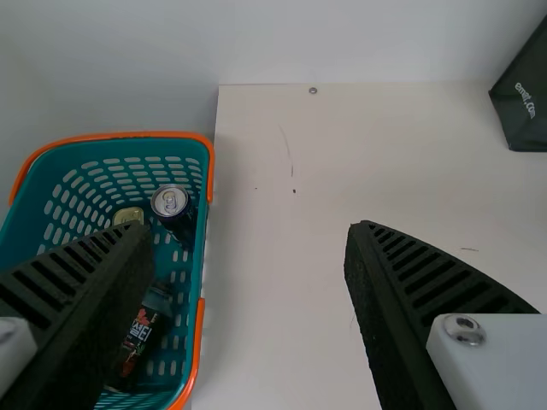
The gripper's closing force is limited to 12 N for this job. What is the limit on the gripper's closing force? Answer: The closing force is limited to 12 N.
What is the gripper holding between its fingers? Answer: Nothing
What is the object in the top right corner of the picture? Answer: It is a dark box or bag with white lettering on it.
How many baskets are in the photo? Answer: One
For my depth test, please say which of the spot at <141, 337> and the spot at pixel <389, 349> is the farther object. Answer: I think the spot at <141, 337>.
